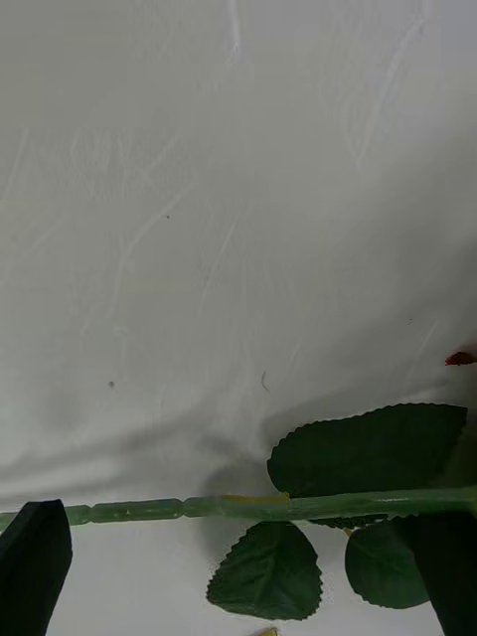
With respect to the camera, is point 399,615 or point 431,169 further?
point 399,615

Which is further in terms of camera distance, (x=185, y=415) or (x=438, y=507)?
(x=185, y=415)

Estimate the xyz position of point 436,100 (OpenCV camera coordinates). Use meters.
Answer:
(0.048, -0.051, 0.090)

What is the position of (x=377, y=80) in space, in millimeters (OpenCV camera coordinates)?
(33, -55, 89)

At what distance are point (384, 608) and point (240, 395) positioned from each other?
0.110 m

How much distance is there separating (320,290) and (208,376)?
0.041 m

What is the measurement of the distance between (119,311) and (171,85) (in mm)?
59

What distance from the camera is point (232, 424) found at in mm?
123

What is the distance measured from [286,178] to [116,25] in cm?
5.2

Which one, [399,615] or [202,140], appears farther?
[399,615]

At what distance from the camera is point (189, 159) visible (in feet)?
0.317

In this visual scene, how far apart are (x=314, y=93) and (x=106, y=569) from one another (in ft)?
0.564

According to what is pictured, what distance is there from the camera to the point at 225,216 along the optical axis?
0.331 feet

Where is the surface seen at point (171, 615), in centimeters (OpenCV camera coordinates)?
(-2.5, 11.9, 15.5)

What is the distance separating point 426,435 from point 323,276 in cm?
5.3

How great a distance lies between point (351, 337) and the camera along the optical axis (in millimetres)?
111

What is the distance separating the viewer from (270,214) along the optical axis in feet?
0.329

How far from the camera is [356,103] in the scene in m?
0.091

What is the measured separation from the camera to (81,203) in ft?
0.331

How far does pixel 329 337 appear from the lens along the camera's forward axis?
4.39 inches

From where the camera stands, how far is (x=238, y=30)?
0.087m
